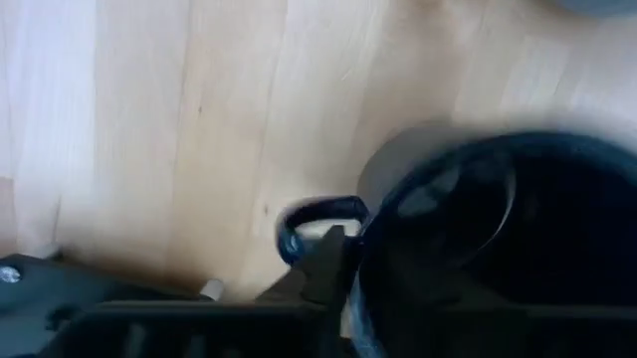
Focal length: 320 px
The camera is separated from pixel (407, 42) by 16 cm.
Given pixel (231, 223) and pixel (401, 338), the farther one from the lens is pixel (231, 223).
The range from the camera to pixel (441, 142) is 17 cm.
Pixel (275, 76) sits 17 cm from the camera.
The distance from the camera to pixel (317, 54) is 16 cm.
